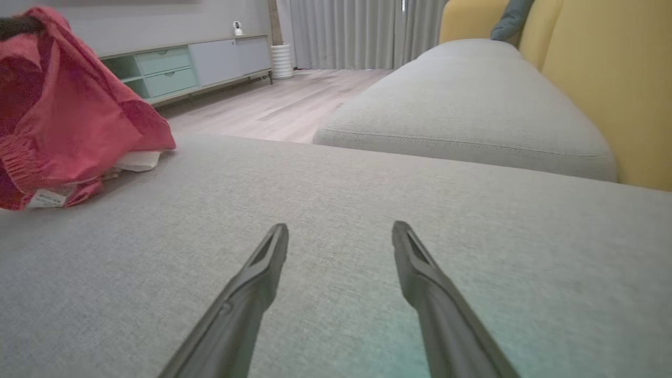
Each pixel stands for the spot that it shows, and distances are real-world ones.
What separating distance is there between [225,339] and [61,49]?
0.37 m

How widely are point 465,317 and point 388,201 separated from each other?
6.16 inches

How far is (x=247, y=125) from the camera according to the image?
1.73 m

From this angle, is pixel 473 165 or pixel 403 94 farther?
pixel 403 94

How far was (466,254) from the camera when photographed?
0.16 m

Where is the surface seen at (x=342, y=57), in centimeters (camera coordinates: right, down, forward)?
(7.5, -209.8, 353.1)

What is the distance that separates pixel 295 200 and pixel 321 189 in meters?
0.03

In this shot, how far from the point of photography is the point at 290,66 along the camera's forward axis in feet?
10.68

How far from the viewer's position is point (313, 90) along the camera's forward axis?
2.52 m

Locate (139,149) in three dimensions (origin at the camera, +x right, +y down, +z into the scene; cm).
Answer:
(-25.5, -7.9, 32.9)

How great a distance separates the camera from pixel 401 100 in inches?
22.39

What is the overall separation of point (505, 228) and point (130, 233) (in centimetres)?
29.3

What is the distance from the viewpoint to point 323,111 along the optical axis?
189.0 cm

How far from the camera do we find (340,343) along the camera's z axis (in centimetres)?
12.4

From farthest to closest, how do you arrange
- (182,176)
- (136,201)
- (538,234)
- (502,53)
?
(502,53) > (182,176) > (136,201) > (538,234)

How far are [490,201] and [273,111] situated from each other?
204.9 cm

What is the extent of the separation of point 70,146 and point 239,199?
18.8 centimetres

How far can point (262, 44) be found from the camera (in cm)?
273.4

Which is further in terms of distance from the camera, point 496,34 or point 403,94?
point 496,34

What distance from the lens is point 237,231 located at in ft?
0.66

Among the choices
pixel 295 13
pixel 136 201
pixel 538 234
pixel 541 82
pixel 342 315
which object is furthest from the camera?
pixel 295 13

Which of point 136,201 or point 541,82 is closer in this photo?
point 136,201

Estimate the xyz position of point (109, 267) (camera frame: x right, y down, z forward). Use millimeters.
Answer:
(-164, 42, 182)
